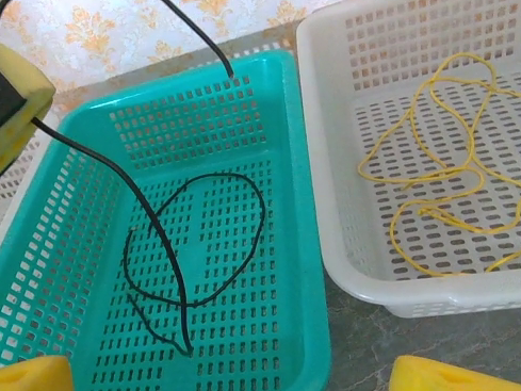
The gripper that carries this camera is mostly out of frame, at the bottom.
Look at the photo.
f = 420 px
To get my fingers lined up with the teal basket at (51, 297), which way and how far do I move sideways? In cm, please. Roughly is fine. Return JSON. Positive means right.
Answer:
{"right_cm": -16}
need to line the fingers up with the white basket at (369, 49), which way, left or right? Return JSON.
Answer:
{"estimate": "right"}
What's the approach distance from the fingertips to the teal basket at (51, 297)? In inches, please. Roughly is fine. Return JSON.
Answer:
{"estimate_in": 9}
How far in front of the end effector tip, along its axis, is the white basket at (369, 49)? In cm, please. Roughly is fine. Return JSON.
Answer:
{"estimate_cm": 42}
